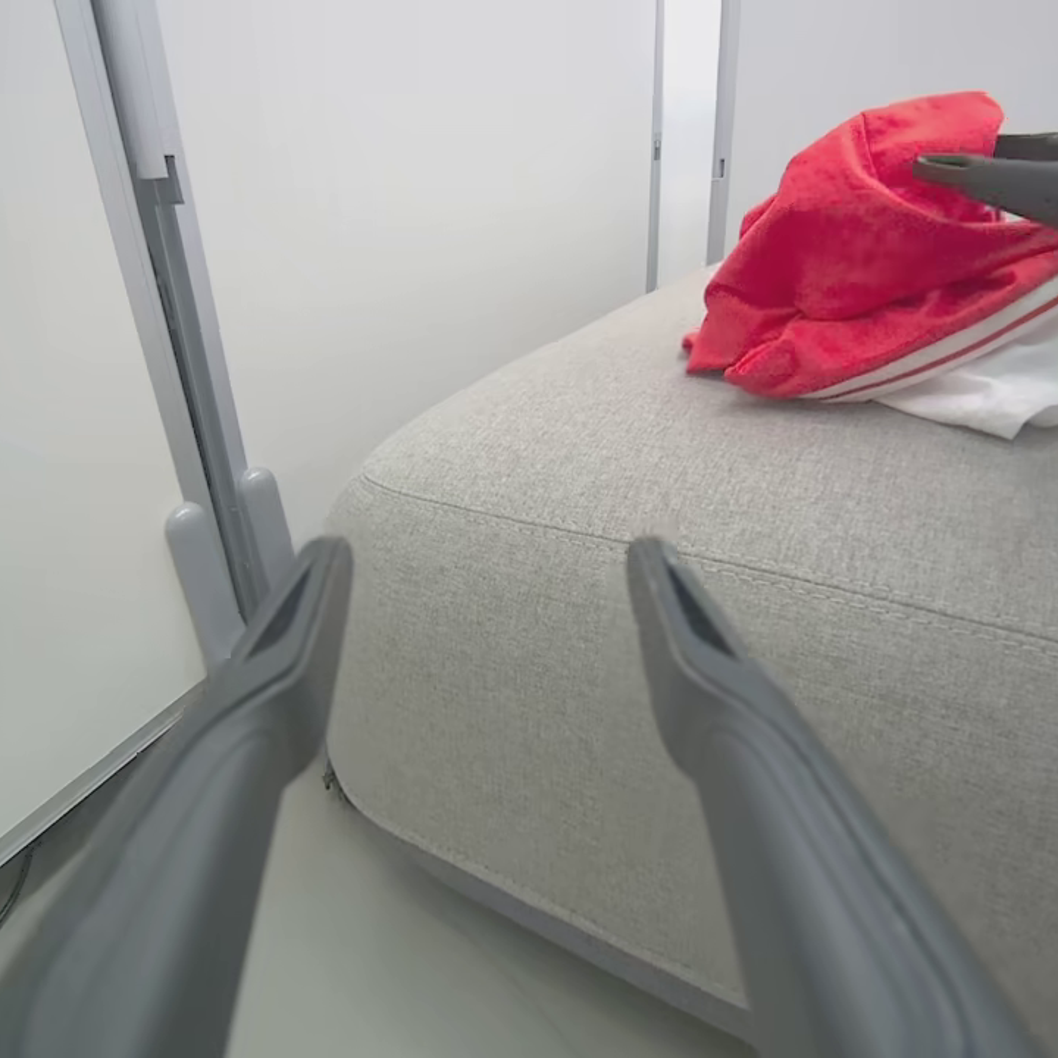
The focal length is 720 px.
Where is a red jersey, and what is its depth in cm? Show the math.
Pixel: (867, 250)
Endpoints: (793, 157), (959, 426)
Size in the image = sqrt((959 - 793)**2 + (426 - 157)**2) = 316 px
Physical size ~ 14.8 cm
Distance from the camera = focal length * physical size / size in the image = 720 * 14.8 / 316 = 33.7 cm
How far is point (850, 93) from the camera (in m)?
1.186
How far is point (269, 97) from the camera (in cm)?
60.2
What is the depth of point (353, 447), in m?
0.784
